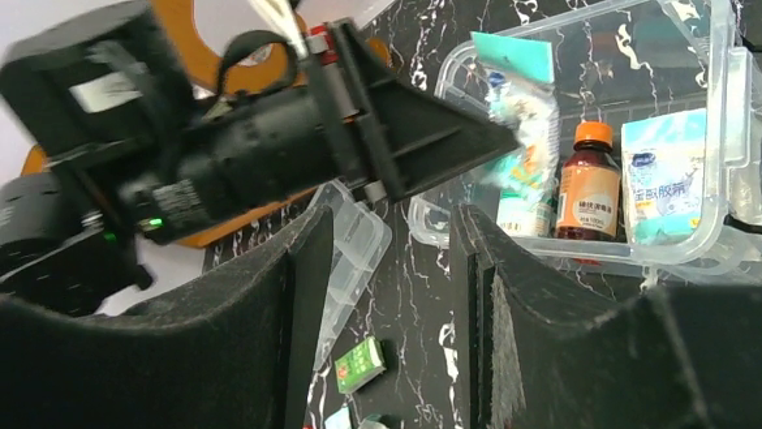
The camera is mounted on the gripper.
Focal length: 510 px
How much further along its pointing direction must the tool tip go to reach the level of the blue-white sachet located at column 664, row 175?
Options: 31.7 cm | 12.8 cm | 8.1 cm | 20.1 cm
12.8 cm
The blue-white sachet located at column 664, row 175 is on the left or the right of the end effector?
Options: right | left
right
